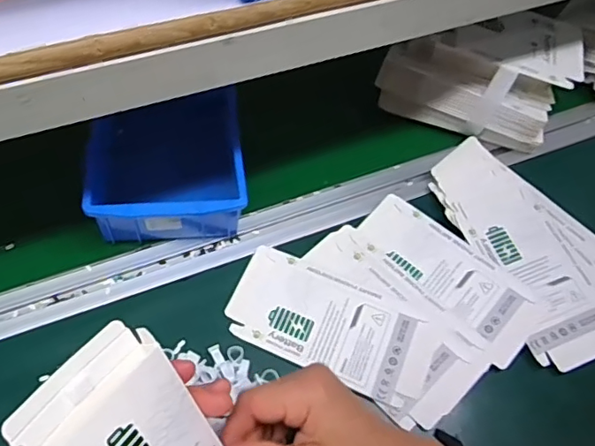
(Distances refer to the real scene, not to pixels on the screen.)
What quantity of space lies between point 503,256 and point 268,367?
241 millimetres

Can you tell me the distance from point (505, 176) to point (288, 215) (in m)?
0.220

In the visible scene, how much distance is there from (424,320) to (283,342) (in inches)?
4.83

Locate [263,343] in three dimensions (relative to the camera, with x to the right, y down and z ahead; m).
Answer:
(-0.028, 0.100, 0.436)

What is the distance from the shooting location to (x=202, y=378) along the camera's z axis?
1.344ft

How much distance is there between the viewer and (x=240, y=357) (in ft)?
1.393

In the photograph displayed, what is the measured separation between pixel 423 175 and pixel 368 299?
0.527 ft

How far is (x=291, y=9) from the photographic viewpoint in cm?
33.3

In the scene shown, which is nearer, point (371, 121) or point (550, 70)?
point (550, 70)

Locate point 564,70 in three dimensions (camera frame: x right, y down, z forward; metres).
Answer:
(0.263, -0.150, 0.547)

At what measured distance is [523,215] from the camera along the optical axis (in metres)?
0.518

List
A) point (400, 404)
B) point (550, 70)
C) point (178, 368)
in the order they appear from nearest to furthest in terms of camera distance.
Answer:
point (178, 368), point (400, 404), point (550, 70)

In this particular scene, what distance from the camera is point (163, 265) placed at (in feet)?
1.560

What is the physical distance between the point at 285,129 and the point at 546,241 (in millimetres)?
319

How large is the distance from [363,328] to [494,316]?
0.116 meters

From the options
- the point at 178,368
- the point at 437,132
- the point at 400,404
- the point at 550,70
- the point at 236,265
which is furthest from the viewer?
the point at 437,132

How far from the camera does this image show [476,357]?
1.489 feet

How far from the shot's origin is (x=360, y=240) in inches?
19.61

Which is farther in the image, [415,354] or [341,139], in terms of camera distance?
[341,139]

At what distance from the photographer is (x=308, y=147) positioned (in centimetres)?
66.7

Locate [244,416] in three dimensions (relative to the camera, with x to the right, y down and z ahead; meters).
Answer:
(-0.032, 0.116, 0.312)

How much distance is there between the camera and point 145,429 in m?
0.258

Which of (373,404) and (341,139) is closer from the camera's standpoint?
(373,404)
